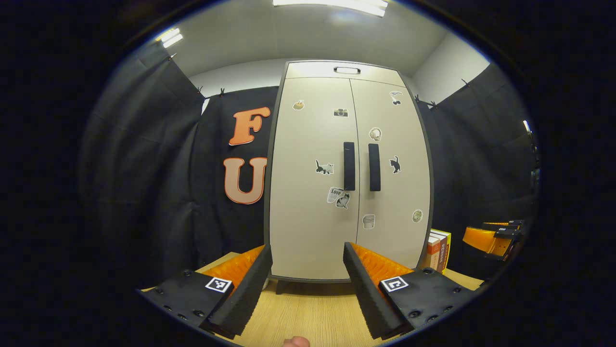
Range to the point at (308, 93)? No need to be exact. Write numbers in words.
Forty-eight centimetres.
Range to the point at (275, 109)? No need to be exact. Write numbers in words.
Forty-eight centimetres.
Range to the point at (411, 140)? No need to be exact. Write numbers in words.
Forty-one centimetres.
